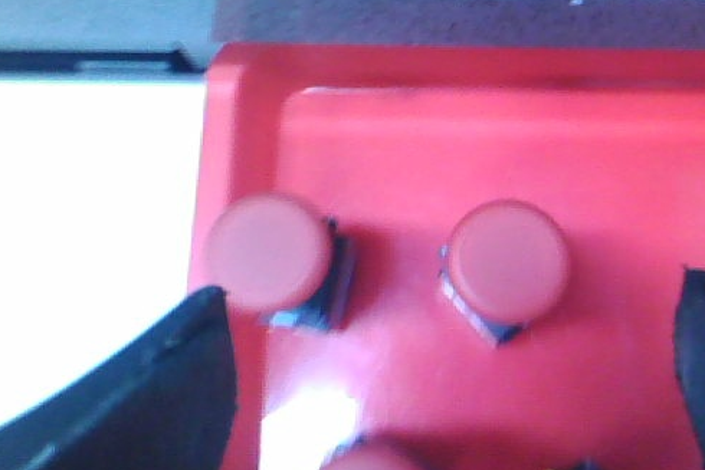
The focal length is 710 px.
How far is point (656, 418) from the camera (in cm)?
27.0
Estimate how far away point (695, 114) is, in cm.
30.8
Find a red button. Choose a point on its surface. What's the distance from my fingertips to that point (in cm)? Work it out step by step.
Where the fingertips would meet: at (466, 334), depth ≈ 11.7 cm
Red button: at (269, 243), depth ≈ 21.3 cm
Ahead = object depth − fingertip depth = 21.3 − 11.7 = 9.6 cm
Right of the fingertips ≈ -5.7 cm
Down from the fingertips ≈ -0.1 cm
Total distance = √(ahead² + right² + down²) = √(9.6² + (-5.7)² + (-0.1)²) = 11.2 cm
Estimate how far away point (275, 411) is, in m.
0.268
